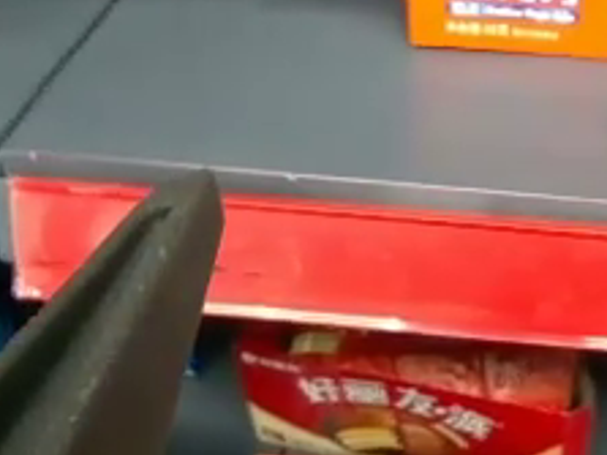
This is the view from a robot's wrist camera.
Measure how far the surface at (445, 331) and the surface at (306, 72) are from each other. Measure in millimetres. Answer in a sentence. Answer: They're about 117 mm apart.
Find the depth of the surface at (153, 232). Measure in millimetres. Answer in a sentence. Answer: It's about 112 mm away.
How far off is the surface at (306, 72) from whoever took this picture in millimetres? Tell me briefly. Answer: Somewhere near 347 mm.
Work out whether the surface at (191, 93) or the surface at (453, 257) is the more distant one. Answer in a sentence. Answer: I'd go with the surface at (191, 93).
How long would a straight line from the surface at (191, 93) to the surface at (93, 25) be in millimetres? Tell me briefly. Answer: Somewhere around 68 mm.
Please compute the straight-line distance between the surface at (518, 238) and the surface at (153, 232). Measure in millimetres. Tell me briefly. Answer: Estimated: 181 mm.
Guess how far the surface at (518, 238) is from the lens. Measure in millimetres. Tell me briefly. Answer: Maybe 273 mm.
